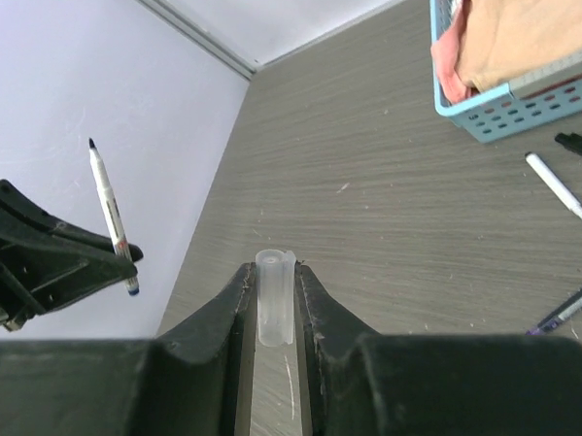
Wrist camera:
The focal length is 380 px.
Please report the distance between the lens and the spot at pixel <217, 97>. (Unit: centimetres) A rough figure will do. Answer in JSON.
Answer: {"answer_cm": 95}
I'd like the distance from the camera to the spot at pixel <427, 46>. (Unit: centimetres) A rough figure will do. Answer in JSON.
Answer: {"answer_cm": 53}
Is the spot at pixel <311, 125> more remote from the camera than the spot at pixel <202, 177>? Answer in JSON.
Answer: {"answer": false}
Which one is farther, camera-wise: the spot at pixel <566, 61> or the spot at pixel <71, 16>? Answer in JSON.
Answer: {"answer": "spot at pixel <71, 16>"}
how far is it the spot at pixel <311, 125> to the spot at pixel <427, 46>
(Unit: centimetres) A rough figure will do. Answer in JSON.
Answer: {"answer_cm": 22}
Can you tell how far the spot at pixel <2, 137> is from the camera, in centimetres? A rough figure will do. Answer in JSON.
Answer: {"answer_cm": 68}
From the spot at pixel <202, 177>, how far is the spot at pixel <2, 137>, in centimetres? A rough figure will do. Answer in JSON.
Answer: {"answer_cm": 40}
